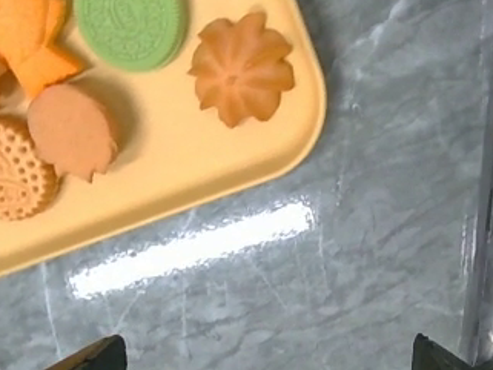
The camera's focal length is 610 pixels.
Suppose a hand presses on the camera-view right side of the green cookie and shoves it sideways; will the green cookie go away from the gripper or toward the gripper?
away from the gripper
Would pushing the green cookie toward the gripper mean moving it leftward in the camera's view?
no
